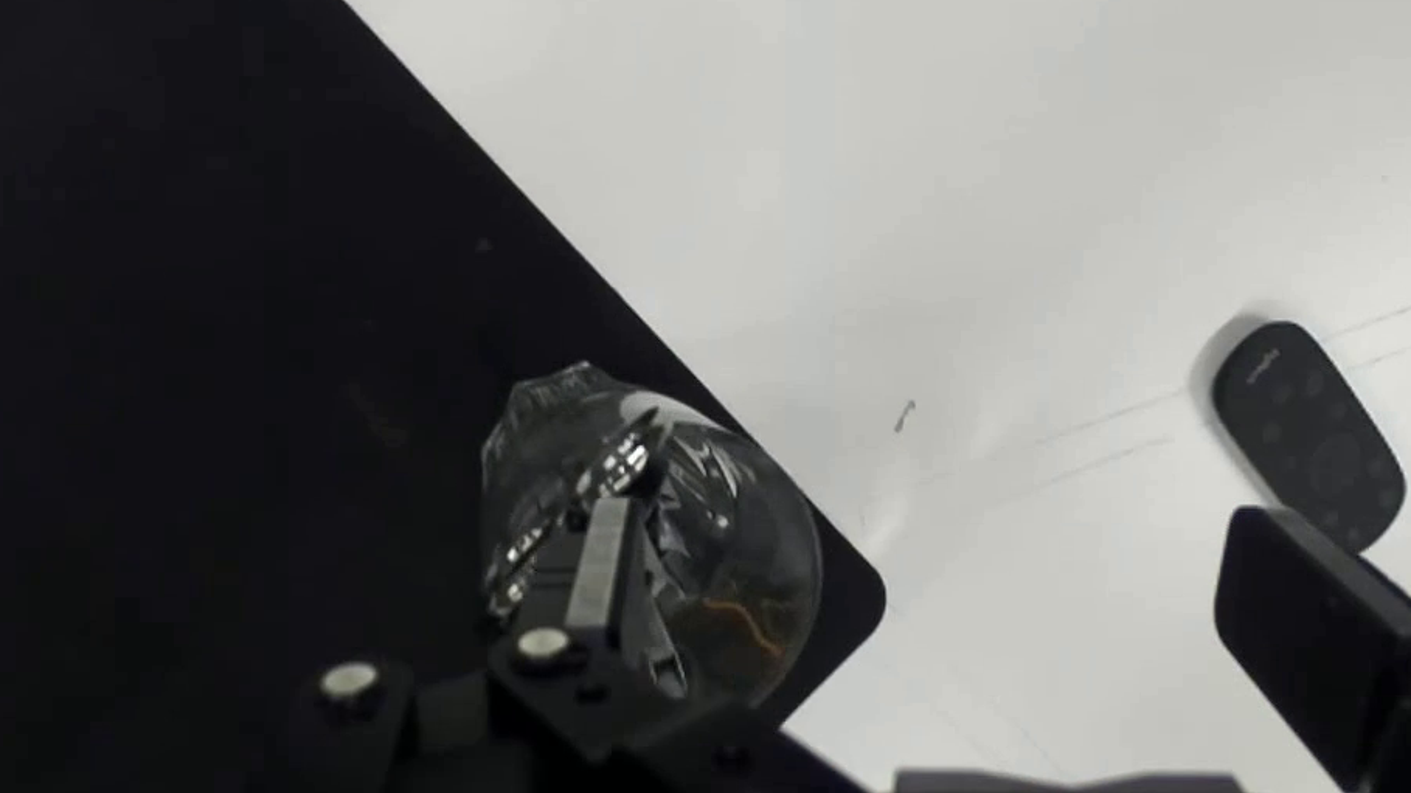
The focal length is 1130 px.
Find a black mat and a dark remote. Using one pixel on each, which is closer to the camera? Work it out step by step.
Black mat: at (55, 242), depth ≈ 31.8 cm
Dark remote: at (1309, 433), depth ≈ 47.0 cm
Depths: 31.8 < 47.0
Closer: black mat
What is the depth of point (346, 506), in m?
0.359
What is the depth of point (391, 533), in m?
0.366
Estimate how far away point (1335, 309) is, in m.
0.466
